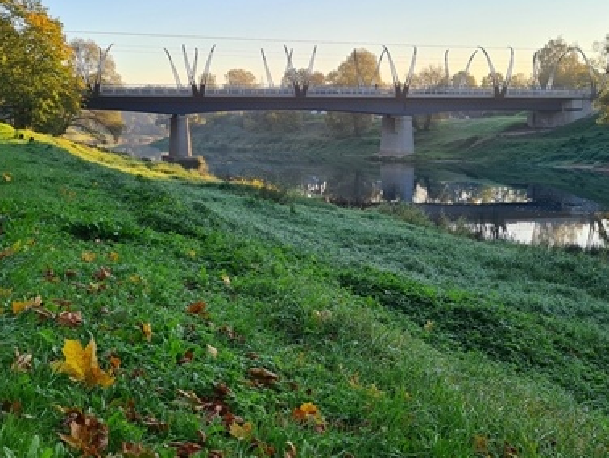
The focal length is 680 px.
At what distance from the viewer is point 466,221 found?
39447 millimetres

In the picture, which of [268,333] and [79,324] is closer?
[79,324]

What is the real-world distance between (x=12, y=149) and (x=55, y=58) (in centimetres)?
2514

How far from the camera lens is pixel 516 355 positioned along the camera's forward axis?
10243 millimetres

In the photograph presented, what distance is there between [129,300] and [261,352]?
4.64 ft

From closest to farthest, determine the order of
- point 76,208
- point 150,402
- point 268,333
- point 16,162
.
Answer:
point 150,402 < point 268,333 < point 76,208 < point 16,162

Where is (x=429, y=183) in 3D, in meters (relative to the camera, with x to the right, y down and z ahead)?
(11.99, -4.38, 64.55)

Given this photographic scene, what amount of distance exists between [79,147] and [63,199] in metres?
34.8

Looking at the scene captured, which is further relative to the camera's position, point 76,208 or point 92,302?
point 76,208

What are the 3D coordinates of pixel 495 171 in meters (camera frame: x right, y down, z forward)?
(21.73, -6.48, 76.15)

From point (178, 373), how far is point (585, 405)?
5906 millimetres

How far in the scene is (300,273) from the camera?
37.9 feet

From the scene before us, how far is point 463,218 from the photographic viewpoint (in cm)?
4109

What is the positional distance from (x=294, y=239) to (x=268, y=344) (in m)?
12.0

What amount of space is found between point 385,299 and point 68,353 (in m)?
7.65

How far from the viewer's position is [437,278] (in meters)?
17.6

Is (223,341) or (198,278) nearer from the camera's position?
(223,341)

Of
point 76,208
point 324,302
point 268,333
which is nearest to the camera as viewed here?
point 268,333

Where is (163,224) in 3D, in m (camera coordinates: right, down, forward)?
(-2.67, -0.08, 13.31)

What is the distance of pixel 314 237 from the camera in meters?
20.6

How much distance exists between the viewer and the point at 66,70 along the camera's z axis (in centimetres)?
5409

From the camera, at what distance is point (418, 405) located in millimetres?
5664

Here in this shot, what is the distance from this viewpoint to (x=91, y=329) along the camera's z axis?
5.63m
